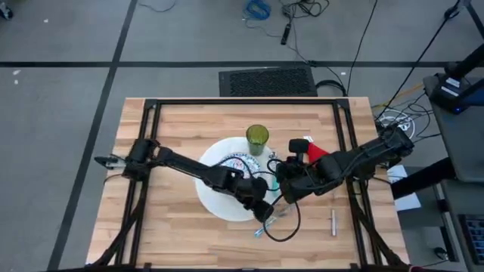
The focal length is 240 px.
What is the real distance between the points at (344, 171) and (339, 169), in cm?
1.1
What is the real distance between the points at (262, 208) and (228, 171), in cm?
17.0
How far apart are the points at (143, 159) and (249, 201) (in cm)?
35.8
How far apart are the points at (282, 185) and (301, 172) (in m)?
0.080
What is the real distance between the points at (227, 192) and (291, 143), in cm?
24.0
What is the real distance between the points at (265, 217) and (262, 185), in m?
0.111
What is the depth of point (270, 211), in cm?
76.7
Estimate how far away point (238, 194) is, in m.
0.771
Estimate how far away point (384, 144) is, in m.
0.601
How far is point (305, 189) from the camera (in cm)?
60.6
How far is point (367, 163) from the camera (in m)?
0.847
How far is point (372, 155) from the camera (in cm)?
59.0
